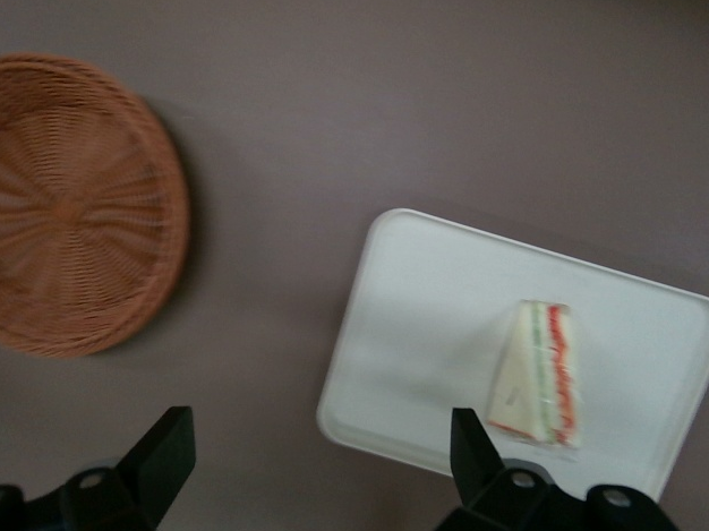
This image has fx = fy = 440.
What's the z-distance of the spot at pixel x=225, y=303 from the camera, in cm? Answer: approximately 48.2 cm
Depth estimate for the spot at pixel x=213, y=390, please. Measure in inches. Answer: approximately 19.5 in
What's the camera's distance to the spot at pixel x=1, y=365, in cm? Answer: approximately 50.8 cm
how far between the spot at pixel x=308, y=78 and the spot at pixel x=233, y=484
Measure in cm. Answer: approximately 45.8 cm
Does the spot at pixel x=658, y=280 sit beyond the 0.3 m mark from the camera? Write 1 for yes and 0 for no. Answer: 1
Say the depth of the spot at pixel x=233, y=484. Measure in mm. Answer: approximately 505 mm
